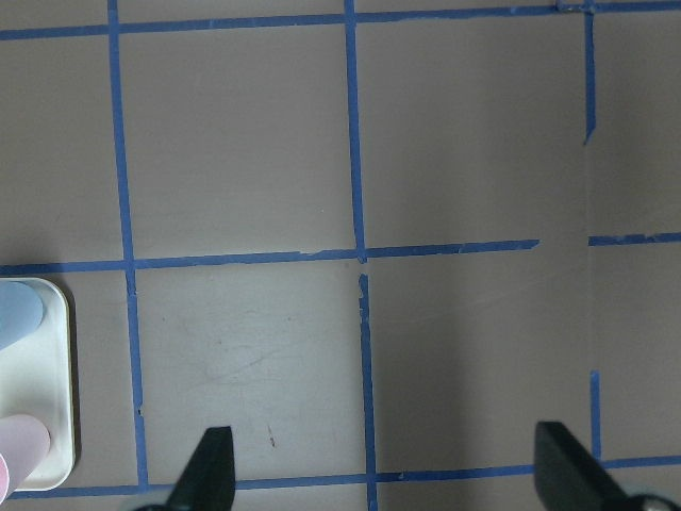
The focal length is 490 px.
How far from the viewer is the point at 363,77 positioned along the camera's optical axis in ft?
1.655

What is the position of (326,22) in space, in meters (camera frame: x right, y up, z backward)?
(-0.018, 0.239, -0.502)

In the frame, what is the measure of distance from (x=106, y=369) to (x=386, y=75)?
16.58 inches

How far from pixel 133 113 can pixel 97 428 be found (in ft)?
1.083

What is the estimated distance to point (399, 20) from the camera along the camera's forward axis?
502mm

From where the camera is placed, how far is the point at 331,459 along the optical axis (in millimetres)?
522

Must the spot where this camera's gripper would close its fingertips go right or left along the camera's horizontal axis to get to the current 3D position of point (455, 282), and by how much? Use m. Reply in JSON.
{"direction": "right", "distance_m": 0.105}

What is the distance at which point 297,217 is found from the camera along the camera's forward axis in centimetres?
51.0

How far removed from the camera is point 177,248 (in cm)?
51.0

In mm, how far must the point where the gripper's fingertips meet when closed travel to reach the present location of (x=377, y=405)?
374

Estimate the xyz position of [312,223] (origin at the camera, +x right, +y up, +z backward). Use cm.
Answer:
(-3.2, 3.6, -51.1)

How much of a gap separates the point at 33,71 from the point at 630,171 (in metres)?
0.622

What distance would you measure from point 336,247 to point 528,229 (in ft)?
0.657

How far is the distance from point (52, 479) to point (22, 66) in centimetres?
42.7

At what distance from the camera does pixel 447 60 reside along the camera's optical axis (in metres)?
0.505

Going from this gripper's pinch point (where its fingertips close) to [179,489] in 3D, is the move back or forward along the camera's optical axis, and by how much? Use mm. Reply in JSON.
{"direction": "back", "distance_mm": 48}

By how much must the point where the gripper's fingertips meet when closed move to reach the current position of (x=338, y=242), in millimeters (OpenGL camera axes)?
(-17, 73, -352)

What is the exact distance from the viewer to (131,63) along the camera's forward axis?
1.643 ft

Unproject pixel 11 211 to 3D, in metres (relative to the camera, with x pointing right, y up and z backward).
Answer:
(-0.342, 0.048, -0.506)

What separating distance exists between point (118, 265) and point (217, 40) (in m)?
0.251

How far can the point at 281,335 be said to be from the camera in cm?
51.6

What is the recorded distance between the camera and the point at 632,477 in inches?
20.76
